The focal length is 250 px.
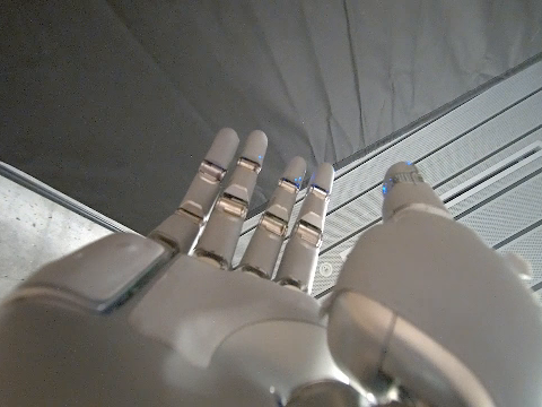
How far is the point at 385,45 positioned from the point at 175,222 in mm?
674

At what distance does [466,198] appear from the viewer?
1.322 meters

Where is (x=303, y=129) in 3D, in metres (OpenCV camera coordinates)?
(0.087, -0.182, 0.677)

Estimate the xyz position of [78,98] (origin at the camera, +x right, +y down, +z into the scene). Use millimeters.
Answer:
(-358, -179, 478)

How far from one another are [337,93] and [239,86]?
24.7 centimetres

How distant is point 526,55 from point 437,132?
74.8cm

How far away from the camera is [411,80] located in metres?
0.684

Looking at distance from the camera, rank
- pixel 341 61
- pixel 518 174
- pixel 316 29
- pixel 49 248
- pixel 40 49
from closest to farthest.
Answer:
pixel 40 49 < pixel 316 29 < pixel 341 61 < pixel 49 248 < pixel 518 174

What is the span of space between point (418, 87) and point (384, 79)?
5.12 inches

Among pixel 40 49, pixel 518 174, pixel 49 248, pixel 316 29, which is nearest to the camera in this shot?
pixel 40 49

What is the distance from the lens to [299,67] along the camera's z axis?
559 millimetres

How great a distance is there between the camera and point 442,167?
1407 mm

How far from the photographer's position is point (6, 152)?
0.516 meters

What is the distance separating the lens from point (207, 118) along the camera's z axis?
57.5 centimetres

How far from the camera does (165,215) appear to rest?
75.4 cm

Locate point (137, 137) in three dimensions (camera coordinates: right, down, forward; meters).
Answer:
(-0.294, -0.133, 0.562)

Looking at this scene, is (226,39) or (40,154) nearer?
(226,39)

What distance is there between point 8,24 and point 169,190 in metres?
0.390

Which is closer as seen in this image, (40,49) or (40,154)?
(40,49)

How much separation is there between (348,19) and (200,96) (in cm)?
34.0

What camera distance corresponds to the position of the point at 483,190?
51.67 inches

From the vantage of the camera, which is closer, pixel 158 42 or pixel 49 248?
pixel 158 42

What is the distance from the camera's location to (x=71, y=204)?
64.7 cm
